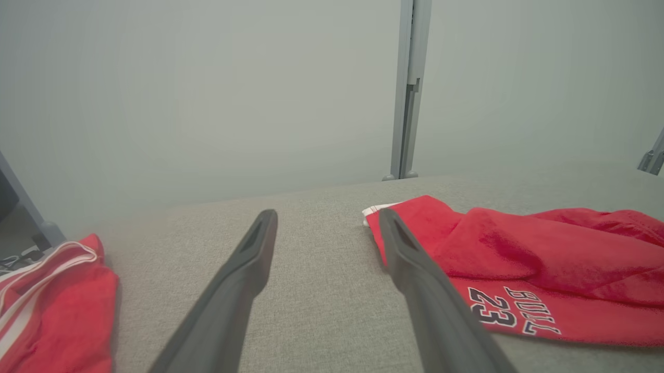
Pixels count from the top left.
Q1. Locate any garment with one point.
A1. (546, 259)

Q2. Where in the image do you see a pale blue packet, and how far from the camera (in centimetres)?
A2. Not in the image

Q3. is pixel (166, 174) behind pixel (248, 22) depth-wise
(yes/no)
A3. Yes

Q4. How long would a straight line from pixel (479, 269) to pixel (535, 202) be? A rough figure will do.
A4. 22 cm

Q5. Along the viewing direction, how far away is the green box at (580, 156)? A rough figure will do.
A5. Not found

